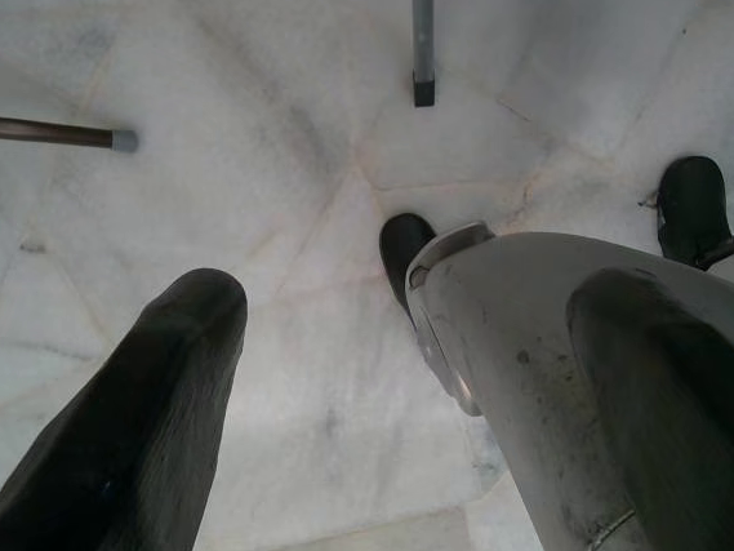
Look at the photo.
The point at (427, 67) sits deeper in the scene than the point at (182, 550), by 460 mm.
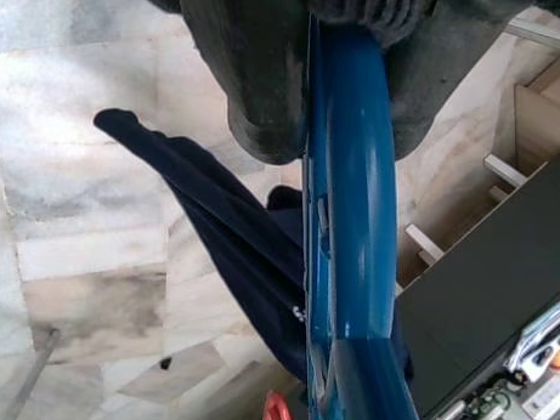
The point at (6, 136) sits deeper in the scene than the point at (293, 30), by 797 mm.
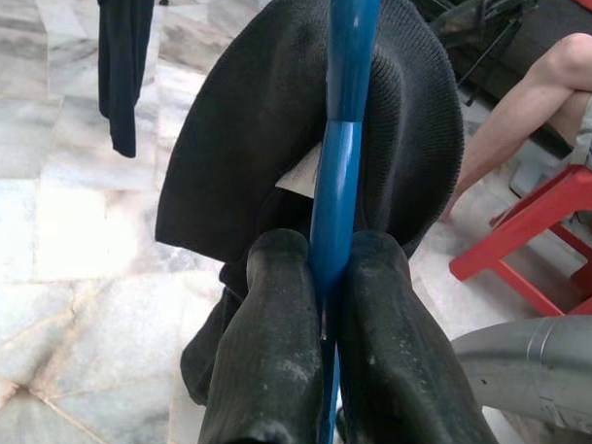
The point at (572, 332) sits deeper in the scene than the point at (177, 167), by 193 mm.
